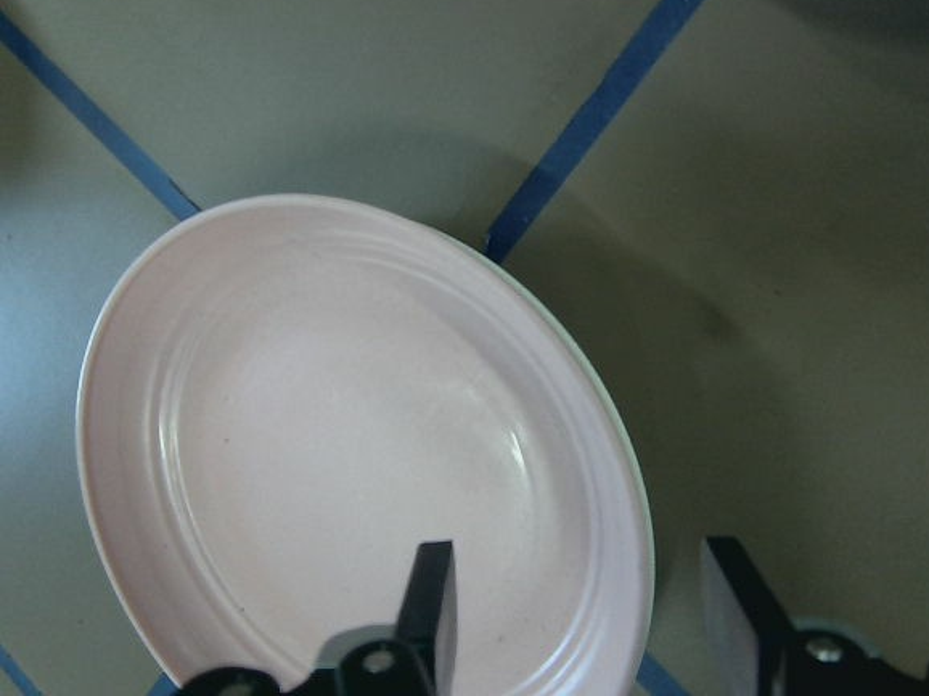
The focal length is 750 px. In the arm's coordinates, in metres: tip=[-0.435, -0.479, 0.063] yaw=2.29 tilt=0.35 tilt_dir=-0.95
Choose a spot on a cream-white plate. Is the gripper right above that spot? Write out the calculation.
Cream-white plate: pixel (323, 391)
Where the gripper would land: (623, 510)
Gap right in the picture ≈ -0.106 m
Gap up in the picture ≈ 0.024 m
Picture right, in the arm's axes = (cos(yaw), sin(yaw)) = (cos(2.29), sin(2.29)) = (-0.659, 0.752)
Picture up, in the arm's axes = (-sin(yaw), cos(yaw)) = (-0.752, -0.659)
Move = gap right · picture right + gap up · picture up = -0.106 · (-0.659, 0.752) + 0.024 · (-0.752, -0.659) = (0.052, -0.096) m
Goal = tip + move = (-0.435, -0.479) + (0.052, -0.096) = (-0.383, -0.575) m
Length of the move = √(0.052² + (-0.096)²) = 0.109 m
Lined up (within 0.02 m)? 0.109 ≥ 0.02, so no
